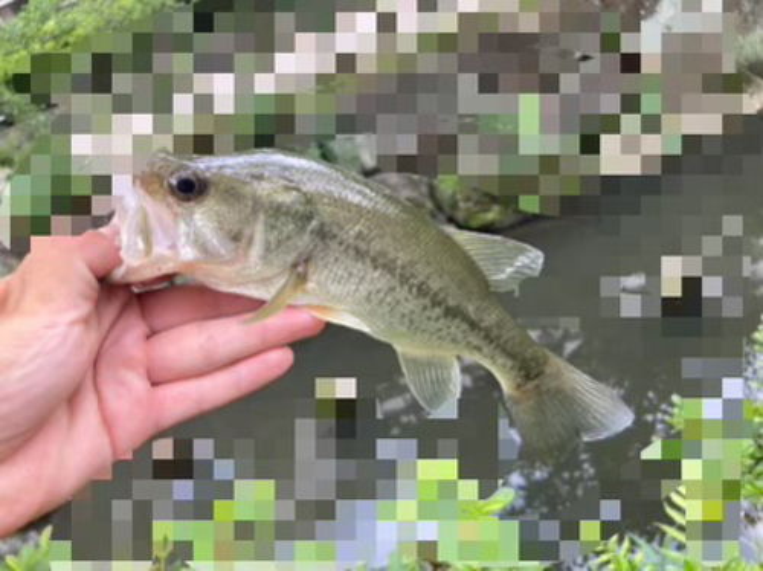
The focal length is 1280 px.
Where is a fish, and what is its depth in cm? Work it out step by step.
Location: (359, 277)
Edge pixels: (139, 176), (629, 409)
Apparent size = √((629 − 139)² + (409 − 176)²) = 543 px
Physical size ≈ 23.0 cm
Depth = focal length × physical size ÷ apparent size = 1280 × 23.0 ÷ 543 = 54.2 cm
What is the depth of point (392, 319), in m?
0.556
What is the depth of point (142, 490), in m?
0.737
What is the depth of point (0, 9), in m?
0.757
